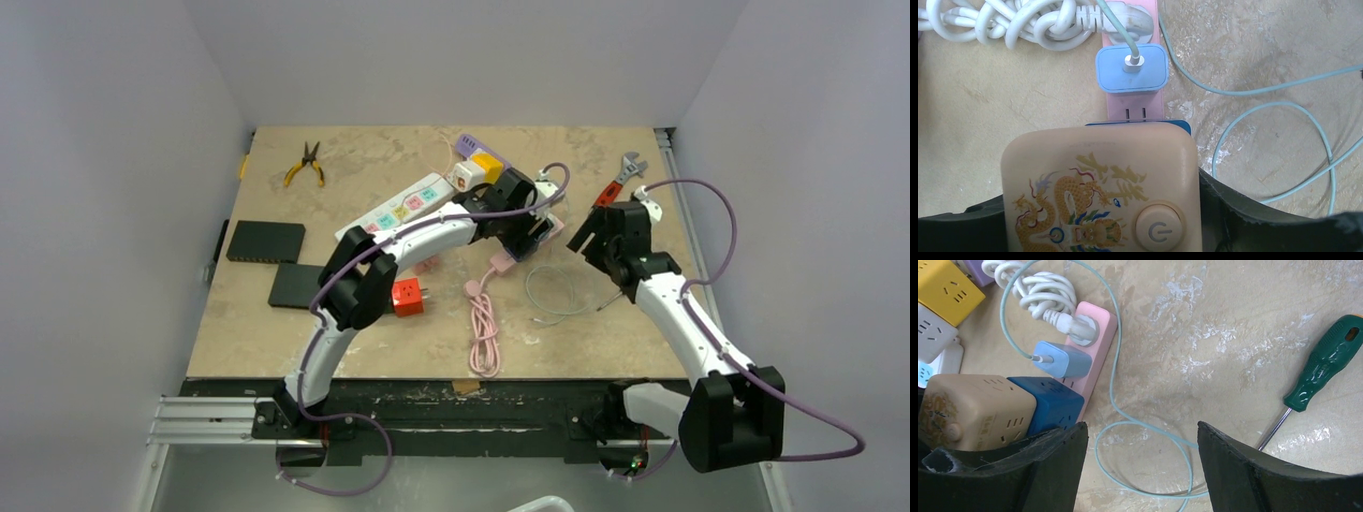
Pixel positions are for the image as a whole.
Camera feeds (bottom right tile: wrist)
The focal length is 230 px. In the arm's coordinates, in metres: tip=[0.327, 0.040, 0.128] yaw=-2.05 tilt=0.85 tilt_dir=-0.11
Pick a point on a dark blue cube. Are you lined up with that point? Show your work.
Dark blue cube: pixel (1052, 402)
Where the gripper would land, going straight down: (1181, 409)
Offset right in the image: about -0.103 m
Offset up in the image: about 0.012 m
Image right, in the arm's axes = (cos(yaw), sin(yaw)) = (cos(-2.05), sin(-2.05)) = (-0.461, -0.887)
Image up, in the arm's axes = (-sin(yaw), cos(yaw)) = (0.887, -0.461)
Move = offset right * image right + offset up * image up = -0.103 * (-0.461, -0.887) + 0.012 * (0.887, -0.461) = (0.058, 0.086) m
Goal = tip + move = (0.327, 0.040) + (0.058, 0.086) = (0.385, 0.126) m
Distance to move = sqrt(0.058^2 + 0.086^2) = 0.104 m
Lined up (within 0.02 m)? 0.104 >= 0.02, so no
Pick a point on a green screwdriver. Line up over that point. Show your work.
Green screwdriver: pixel (1324, 359)
Where the gripper would land, going straight down: (1181, 409)
Offset right in the image: about 0.124 m
Offset up in the image: about 0.049 m
Image right, in the arm's axes = (cos(yaw), sin(yaw)) = (cos(-2.05), sin(-2.05)) = (-0.461, -0.887)
Image up, in the arm's axes = (-sin(yaw), cos(yaw)) = (0.887, -0.461)
Move = offset right * image right + offset up * image up = 0.124 * (-0.461, -0.887) + 0.049 * (0.887, -0.461) = (-0.014, -0.133) m
Goal = tip + move = (0.327, 0.040) + (-0.014, -0.133) = (0.313, -0.093) m
Distance to move = sqrt((-0.014)^2 + (-0.133)^2) = 0.134 m
Lined up before moving (within 0.02 m)? 0.134 >= 0.02, so no
